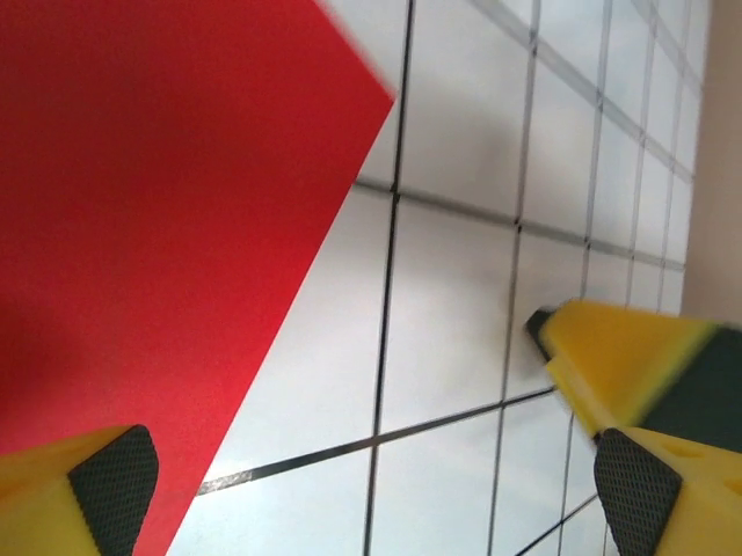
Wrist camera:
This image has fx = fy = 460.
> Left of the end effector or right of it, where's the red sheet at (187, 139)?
left
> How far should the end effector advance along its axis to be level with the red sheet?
2.4 inches
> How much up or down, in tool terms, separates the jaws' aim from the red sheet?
up by 2.0 inches
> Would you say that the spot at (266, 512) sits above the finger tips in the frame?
no
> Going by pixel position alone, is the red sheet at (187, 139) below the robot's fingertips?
no
